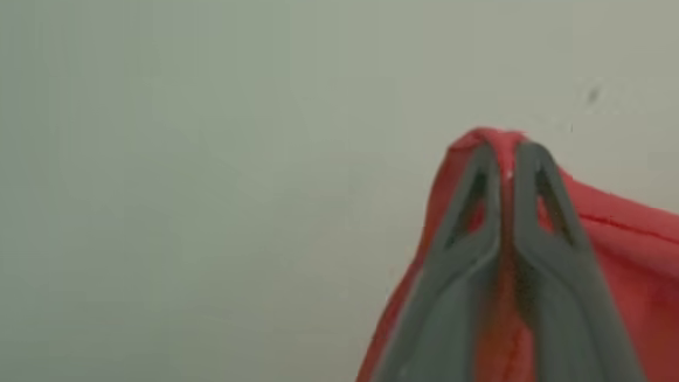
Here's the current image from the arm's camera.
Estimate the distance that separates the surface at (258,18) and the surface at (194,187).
9.1cm
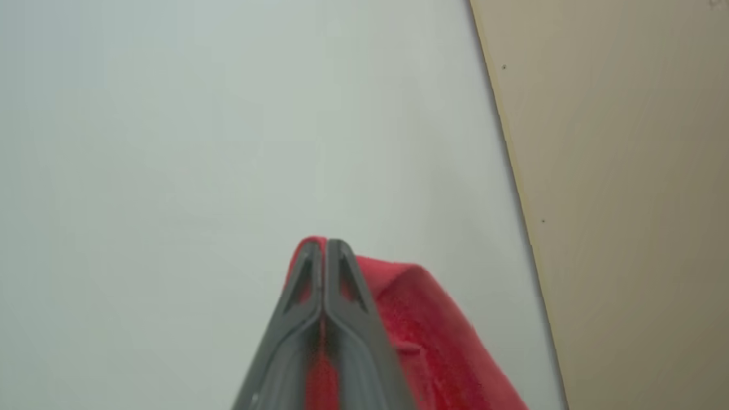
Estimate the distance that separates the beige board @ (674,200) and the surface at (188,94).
85.1cm
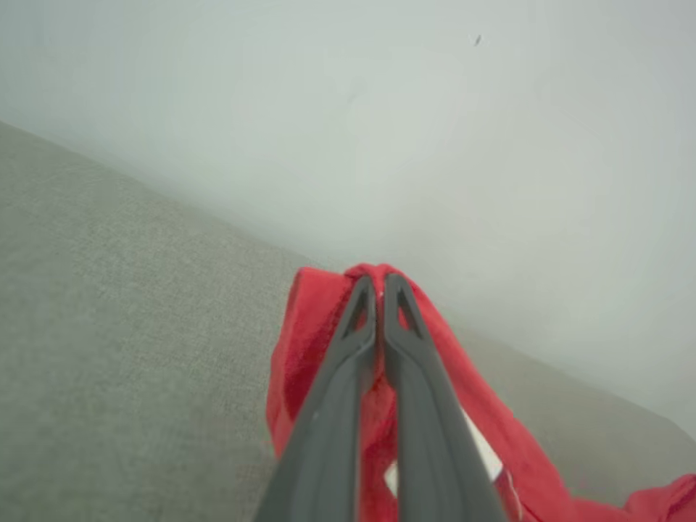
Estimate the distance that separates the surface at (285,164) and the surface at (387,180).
12.7cm
